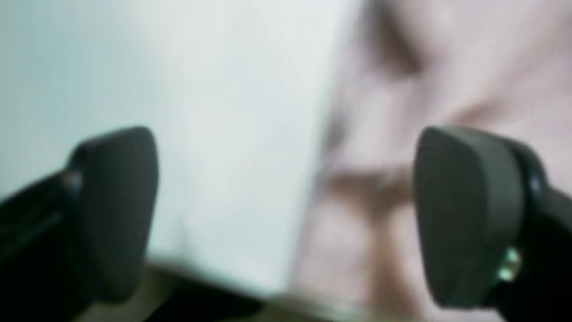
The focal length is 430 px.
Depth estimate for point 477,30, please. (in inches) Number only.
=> 6.5
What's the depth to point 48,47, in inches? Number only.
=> 8.5
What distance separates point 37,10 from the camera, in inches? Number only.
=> 8.4
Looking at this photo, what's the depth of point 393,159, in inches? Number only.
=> 7.0
